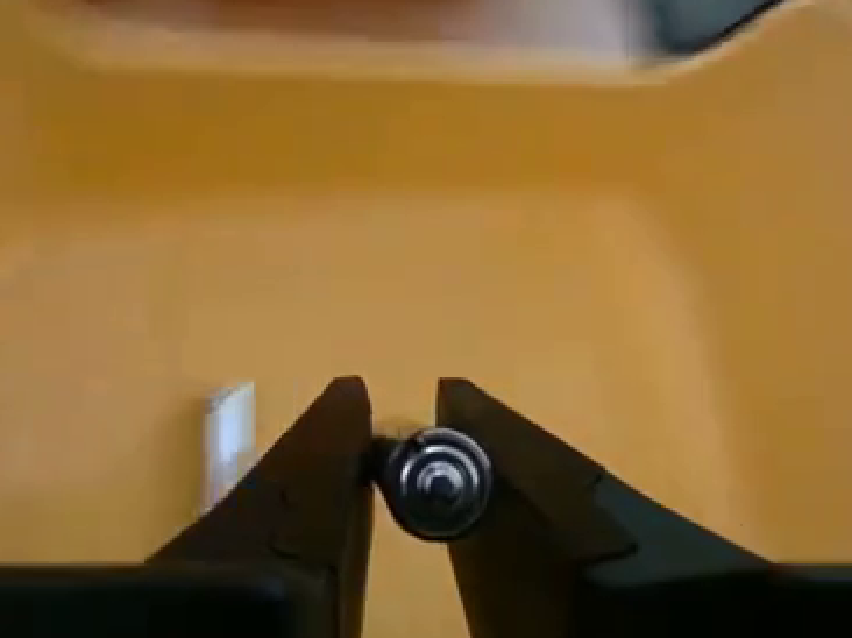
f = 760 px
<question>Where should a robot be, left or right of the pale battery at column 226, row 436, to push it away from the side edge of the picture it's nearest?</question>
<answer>left</answer>
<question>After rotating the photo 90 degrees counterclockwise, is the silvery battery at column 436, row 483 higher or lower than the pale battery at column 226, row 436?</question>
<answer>higher</answer>
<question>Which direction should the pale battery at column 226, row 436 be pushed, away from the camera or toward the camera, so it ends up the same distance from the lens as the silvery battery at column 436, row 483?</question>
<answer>toward the camera</answer>
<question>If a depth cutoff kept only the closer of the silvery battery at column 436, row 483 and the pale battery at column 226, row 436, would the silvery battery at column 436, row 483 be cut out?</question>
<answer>no</answer>
